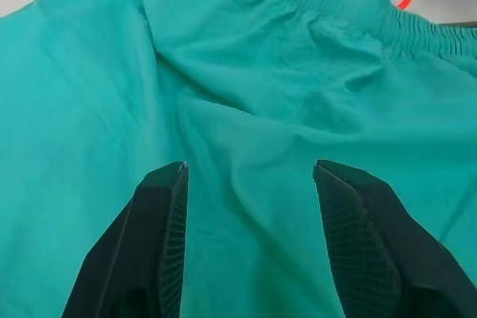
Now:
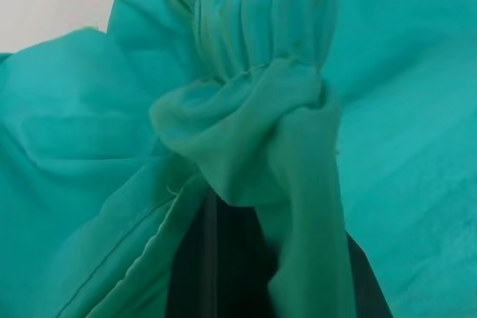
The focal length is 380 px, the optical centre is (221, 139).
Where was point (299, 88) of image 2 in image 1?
moved
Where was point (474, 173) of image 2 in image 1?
out of view
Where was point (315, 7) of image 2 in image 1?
moved
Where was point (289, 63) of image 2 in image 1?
moved
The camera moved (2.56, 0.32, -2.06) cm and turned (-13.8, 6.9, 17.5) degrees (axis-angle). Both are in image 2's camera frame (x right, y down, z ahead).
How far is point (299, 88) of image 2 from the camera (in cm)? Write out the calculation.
Match in image 1: it moved, so can't triangulate
Estimated depth: about 6.3 cm
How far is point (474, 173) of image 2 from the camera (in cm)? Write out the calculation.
Match in image 1: out of view, so can't triangulate
Estimated depth: about 15.3 cm
